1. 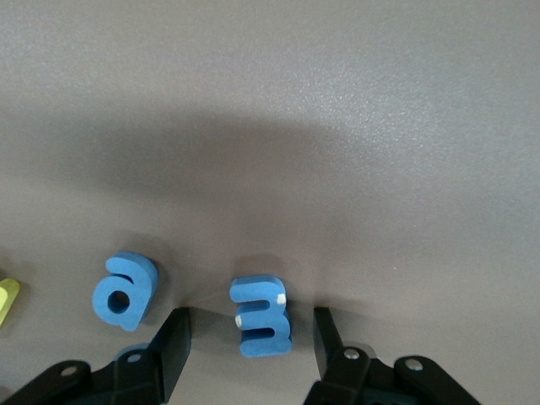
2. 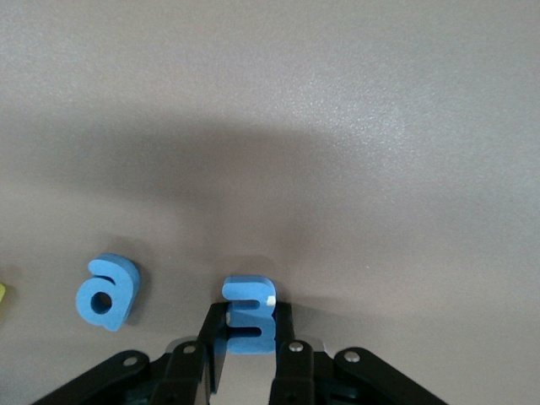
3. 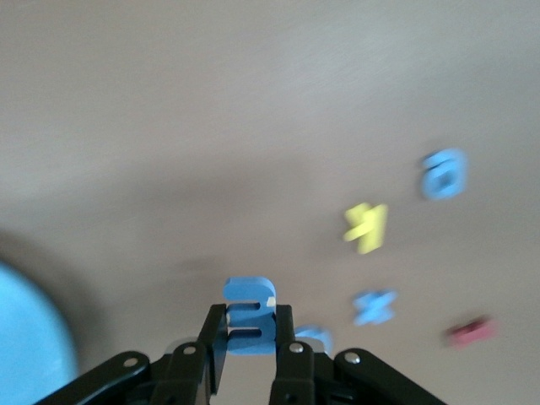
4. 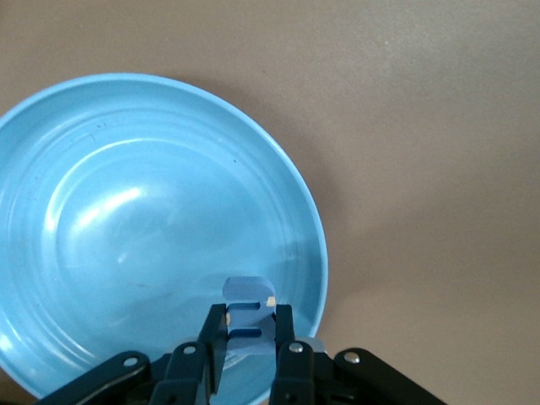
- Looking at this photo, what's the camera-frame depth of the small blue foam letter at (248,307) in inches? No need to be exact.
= 6
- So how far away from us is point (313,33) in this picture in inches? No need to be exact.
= 7
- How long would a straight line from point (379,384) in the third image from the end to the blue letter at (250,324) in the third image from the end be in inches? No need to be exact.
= 3
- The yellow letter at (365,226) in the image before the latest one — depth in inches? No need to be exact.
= 9
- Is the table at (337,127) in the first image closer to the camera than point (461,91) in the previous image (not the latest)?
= Yes
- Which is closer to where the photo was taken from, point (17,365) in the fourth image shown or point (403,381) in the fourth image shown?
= point (403,381) in the fourth image shown
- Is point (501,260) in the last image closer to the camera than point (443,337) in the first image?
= No
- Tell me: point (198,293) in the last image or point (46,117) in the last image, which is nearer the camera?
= point (46,117) in the last image
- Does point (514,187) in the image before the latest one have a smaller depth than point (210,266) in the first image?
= No
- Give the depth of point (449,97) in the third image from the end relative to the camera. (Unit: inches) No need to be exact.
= 5
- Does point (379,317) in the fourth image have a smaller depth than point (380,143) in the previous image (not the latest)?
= Yes
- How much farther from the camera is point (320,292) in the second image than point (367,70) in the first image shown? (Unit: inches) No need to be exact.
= 1
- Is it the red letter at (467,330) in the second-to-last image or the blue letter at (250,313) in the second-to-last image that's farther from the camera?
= red letter
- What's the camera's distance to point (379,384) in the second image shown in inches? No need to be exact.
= 4
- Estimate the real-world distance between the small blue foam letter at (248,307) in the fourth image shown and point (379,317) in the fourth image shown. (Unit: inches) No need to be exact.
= 4
